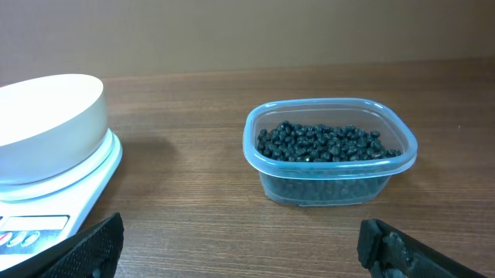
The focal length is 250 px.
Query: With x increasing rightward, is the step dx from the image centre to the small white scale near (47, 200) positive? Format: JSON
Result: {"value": "no"}
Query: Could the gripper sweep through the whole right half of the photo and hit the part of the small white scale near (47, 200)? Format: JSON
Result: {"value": "no"}
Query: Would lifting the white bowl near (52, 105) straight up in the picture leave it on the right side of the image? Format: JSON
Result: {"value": "no"}
